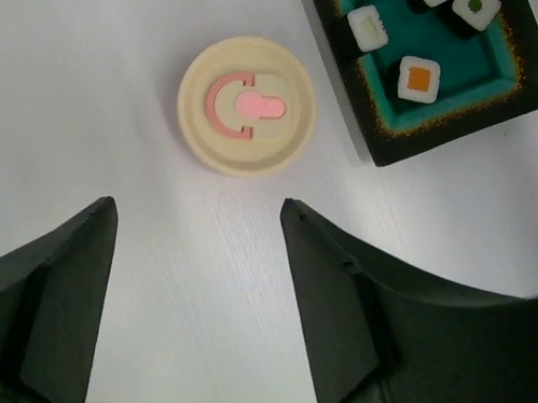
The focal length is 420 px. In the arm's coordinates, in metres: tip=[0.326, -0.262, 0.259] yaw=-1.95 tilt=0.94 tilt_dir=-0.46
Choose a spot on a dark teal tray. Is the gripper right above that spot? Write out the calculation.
Dark teal tray: pixel (494, 72)
Where the gripper would land: (178, 195)
Offset right in the picture ≈ 0.317 m
Offset up in the picture ≈ 0.126 m
Picture right, in the arm's axes = (cos(yaw), sin(yaw)) = (cos(-1.95), sin(-1.95)) = (-0.370, -0.929)
Picture up, in the arm's axes = (-sin(yaw), cos(yaw)) = (0.929, -0.370)
Move = offset right × picture right + offset up × picture up = 0.317 × (-0.370, -0.929) + 0.126 × (0.929, -0.370) = (0.000, -0.341) m
Target = tip + move = (0.326, -0.262) + (0.000, -0.341) = (0.326, -0.603) m
Length of the move = √(0.000² + (-0.341)²) = 0.341 m
Lined up (within 0.02 m)? 0.341 ≥ 0.02, so no
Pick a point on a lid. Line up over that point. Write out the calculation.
Lid: pixel (245, 99)
Where the gripper would land: (178, 195)
Offset right in the picture ≈ 0.052 m
Offset up in the picture ≈ 0.079 m
Picture right, in the arm's axes = (cos(yaw), sin(yaw)) = (cos(-1.95), sin(-1.95)) = (-0.370, -0.929)
Picture up, in the arm's axes = (-sin(yaw), cos(yaw)) = (0.929, -0.370)
Move = offset right × picture right + offset up × picture up = 0.052 × (-0.370, -0.929) + 0.079 × (0.929, -0.370) = (0.054, -0.078) m
Target = tip + move = (0.326, -0.262) + (0.054, -0.078) = (0.380, -0.340) m
Length of the move = √(0.054² + (-0.078)²) = 0.095 m
Already lined up (within 0.02 m)? 0.095 ≥ 0.02, so no
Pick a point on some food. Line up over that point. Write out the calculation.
Food: pixel (419, 74)
Where the gripper would land: (178, 195)
Offset right in the picture ≈ 0.222 m
Offset up in the picture ≈ 0.114 m
Picture right, in the arm's axes = (cos(yaw), sin(yaw)) = (cos(-1.95), sin(-1.95)) = (-0.370, -0.929)
Picture up, in the arm's axes = (-sin(yaw), cos(yaw)) = (0.929, -0.370)
Move = offset right × picture right + offset up × picture up = 0.222 × (-0.370, -0.929) + 0.114 × (0.929, -0.370) = (0.024, -0.248) m
Target = tip + move = (0.326, -0.262) + (0.024, -0.248) = (0.350, -0.510) m
Length of the move = √(0.024² + (-0.248)²) = 0.249 m
Already lined up (within 0.02 m)? 0.249 ≥ 0.02, so no
